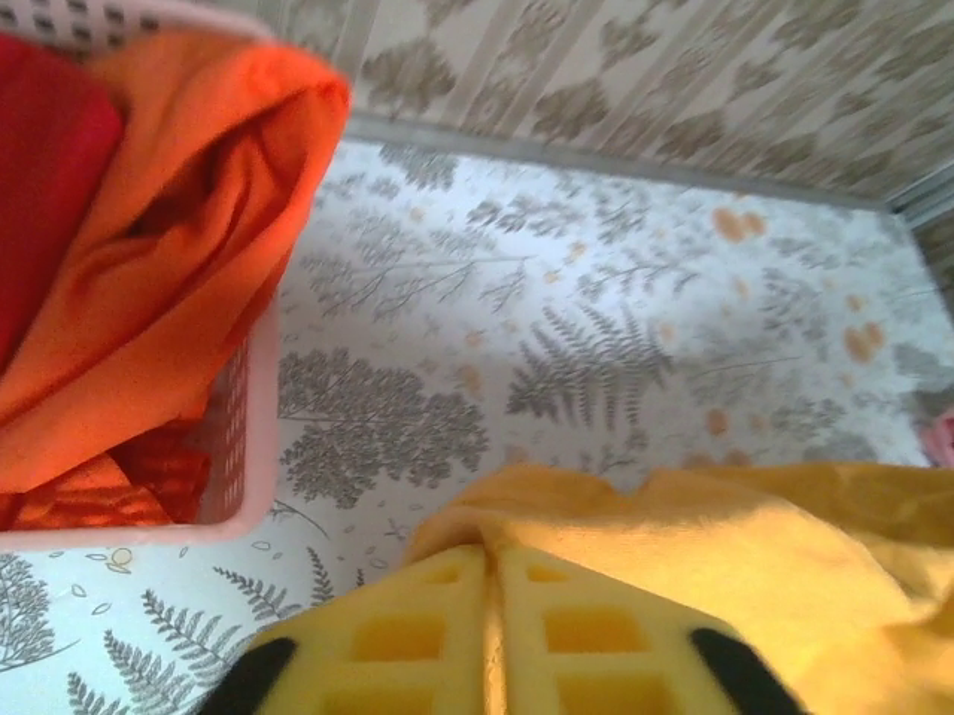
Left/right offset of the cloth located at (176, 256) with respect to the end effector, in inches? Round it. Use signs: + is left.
5

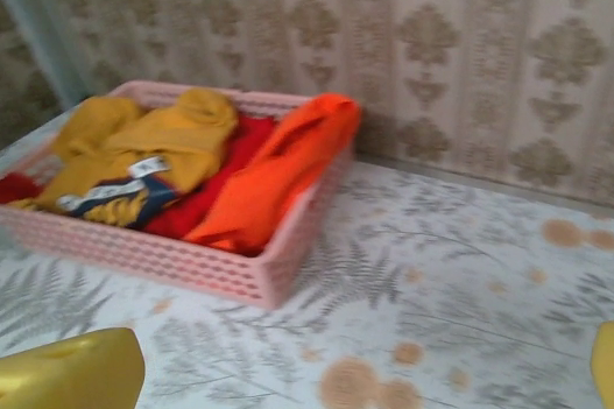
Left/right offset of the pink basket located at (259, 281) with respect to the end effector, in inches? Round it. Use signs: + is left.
3

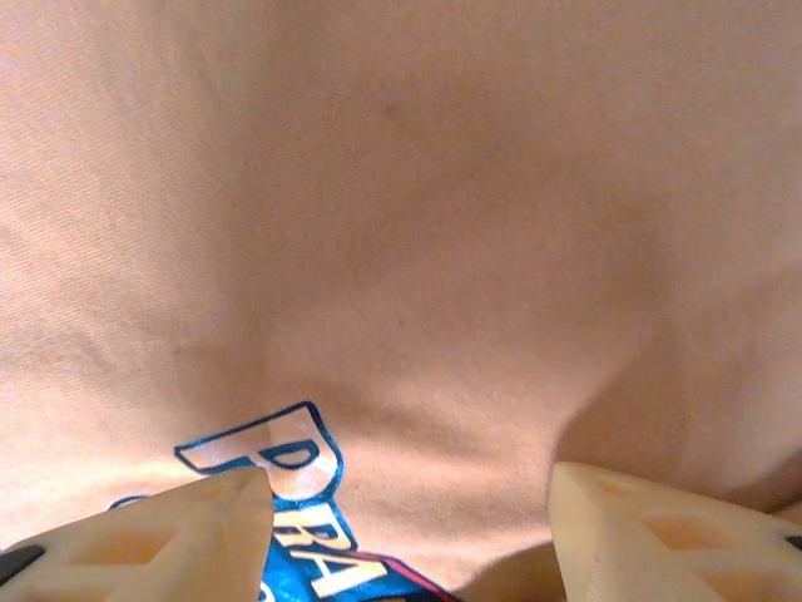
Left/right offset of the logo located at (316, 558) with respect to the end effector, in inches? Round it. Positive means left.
1

